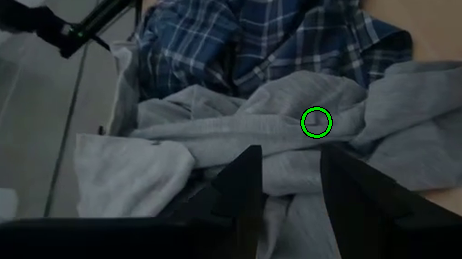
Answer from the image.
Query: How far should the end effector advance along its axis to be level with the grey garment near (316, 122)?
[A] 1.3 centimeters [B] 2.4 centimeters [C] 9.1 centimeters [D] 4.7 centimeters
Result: C
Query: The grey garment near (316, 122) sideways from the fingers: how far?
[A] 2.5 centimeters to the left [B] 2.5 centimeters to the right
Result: B
